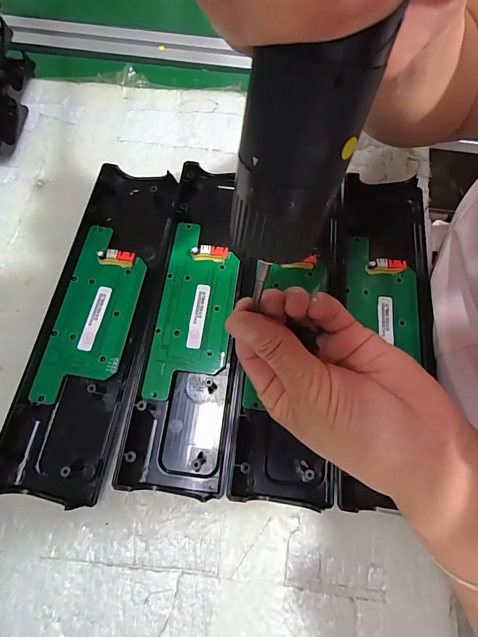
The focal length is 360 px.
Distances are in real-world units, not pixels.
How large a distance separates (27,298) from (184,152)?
0.596 ft

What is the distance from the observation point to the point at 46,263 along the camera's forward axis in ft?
0.945

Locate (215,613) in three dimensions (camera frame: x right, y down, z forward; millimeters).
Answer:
(-14, 175, 226)

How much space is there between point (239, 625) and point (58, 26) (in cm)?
56.1

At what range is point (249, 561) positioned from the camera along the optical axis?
232mm

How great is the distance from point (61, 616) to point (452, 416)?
0.251 m

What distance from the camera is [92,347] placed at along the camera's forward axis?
0.854ft

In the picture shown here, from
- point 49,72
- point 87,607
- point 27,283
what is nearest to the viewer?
point 87,607

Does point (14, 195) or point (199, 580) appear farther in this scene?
point (14, 195)

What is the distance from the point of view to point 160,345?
260mm

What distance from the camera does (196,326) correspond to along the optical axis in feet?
0.864

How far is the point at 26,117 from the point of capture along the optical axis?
0.328 metres

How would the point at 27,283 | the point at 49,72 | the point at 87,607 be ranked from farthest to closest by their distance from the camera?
1. the point at 49,72
2. the point at 27,283
3. the point at 87,607

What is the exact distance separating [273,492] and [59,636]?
14.8 centimetres

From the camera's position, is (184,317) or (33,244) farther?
(33,244)

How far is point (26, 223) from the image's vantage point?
0.985ft

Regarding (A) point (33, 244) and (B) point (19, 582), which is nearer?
(B) point (19, 582)

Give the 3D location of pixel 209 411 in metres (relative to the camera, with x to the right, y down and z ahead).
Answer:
(-0.021, 0.064, 0.256)

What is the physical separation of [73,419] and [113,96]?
300mm

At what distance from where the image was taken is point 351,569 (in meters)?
0.232

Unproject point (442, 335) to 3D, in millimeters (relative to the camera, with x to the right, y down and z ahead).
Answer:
(134, 10, 232)

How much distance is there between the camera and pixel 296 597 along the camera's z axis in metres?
0.229
